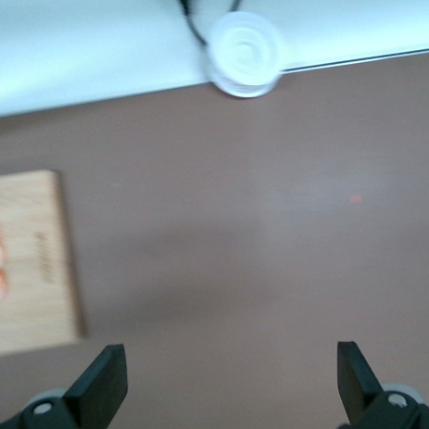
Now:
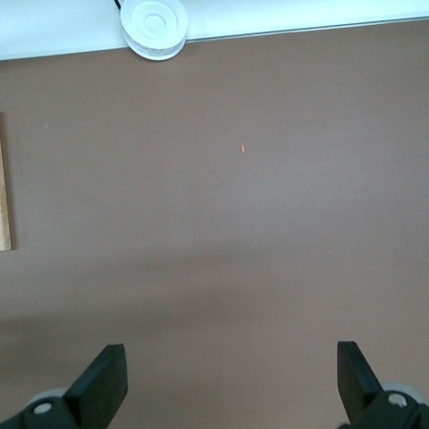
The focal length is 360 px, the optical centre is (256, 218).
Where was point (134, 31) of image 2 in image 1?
[224, 64]
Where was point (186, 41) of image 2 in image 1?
[282, 72]
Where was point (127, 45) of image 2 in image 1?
[208, 81]
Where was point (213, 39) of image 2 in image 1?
[311, 68]
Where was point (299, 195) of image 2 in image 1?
[426, 250]
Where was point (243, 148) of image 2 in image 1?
[356, 198]
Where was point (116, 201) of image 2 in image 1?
[206, 271]
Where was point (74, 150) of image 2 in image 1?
[151, 212]
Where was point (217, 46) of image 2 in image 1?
[316, 77]
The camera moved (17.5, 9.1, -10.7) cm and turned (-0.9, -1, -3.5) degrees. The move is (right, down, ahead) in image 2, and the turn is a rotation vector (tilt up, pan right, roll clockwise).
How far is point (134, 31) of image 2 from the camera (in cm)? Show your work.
In image 1: (224, 64)
Lens distortion: small
Without the rotation = (224, 64) rotated by (0.9, 1, 3.5) degrees = (240, 56)
Parallax in x = 240 − 134 = 106 px
Pixels from centre = 240 − 256 = -16 px
Depth = (focal length × move right − pixels from centre × move ahead) ÷ parallax = (360 × 17.5 − (-16) × (-10.7)) ÷ 106 = (6300 − 171.2) ÷ 106 = 6128.8 ÷ 106 = 57.8 cm
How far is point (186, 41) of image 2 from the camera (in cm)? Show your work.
In image 1: (282, 72)
Lens distortion: small
Without the rotation = (282, 72) rotated by (0.9, 1, 3.5) degrees = (298, 67)
Parallax in x = 298 − 186 = 112 px
Pixels from centre = 298 − 256 = 42 px
Depth = (focal length × move right − pixels from centre × move ahead) ÷ parallax = (360 × 17.5 − 42 × (-10.7)) ÷ 112 = (6300 − (-449.4)) ÷ 112 = 6749.4 ÷ 112 = 60.3 cm
